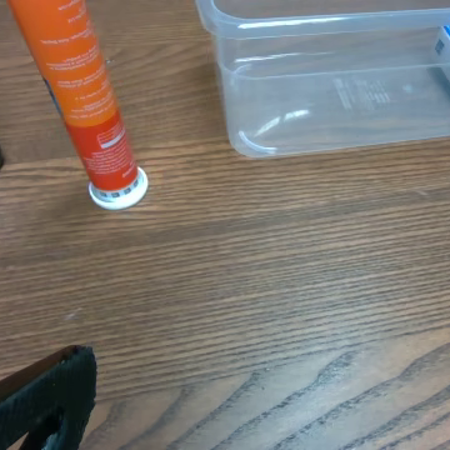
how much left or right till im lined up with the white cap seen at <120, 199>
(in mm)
Probably 98 mm left.
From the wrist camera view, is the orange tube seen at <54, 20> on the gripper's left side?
Yes.
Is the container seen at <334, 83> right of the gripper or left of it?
Right, I think.
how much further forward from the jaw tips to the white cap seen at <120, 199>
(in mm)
That'd be 150 mm.
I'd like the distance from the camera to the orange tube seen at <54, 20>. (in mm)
Roughly 155 mm from the viewpoint.
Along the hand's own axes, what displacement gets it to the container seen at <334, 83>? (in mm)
Go 27 mm right, 44 mm up and 169 mm forward.
